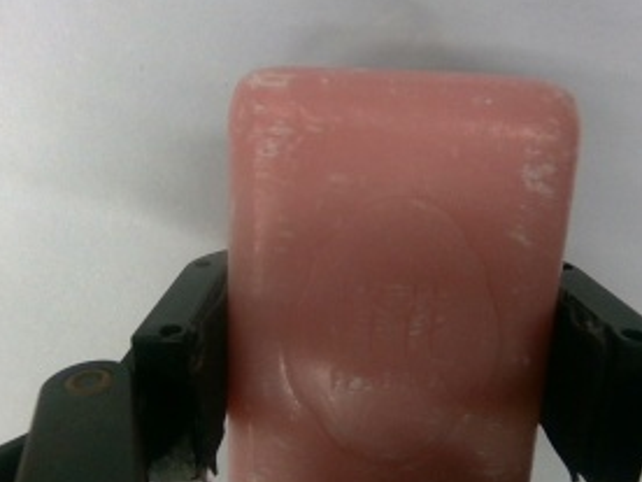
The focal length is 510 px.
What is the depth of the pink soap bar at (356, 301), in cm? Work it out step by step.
Physical size ≈ 4.9 cm
Edges: (229, 296), (552, 309)
Size in the image = √((552 - 229)² + (309 - 296)²) = 323 px
Depth = focal length · physical size / size in the image = 510 · 4.9 / 323 = 7.7 cm
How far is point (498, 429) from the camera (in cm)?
7.6
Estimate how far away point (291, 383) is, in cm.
7.6
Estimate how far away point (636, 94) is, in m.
0.117
